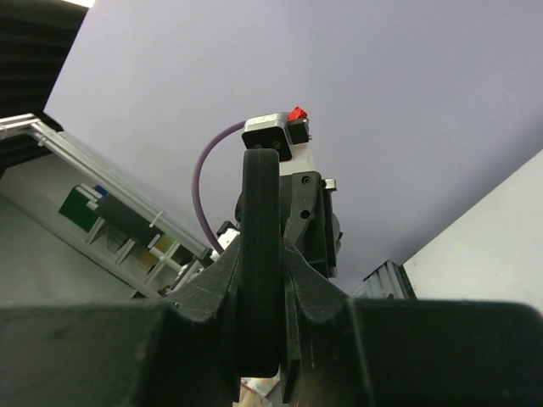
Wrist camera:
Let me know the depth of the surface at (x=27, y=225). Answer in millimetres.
Depth: 2717 millimetres.

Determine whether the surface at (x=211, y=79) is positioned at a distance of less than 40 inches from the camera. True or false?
true

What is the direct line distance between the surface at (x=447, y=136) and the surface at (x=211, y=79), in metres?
0.529 metres

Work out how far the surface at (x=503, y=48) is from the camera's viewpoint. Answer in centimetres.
Estimated at 64.9 centimetres.

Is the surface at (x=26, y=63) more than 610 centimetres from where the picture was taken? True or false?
false

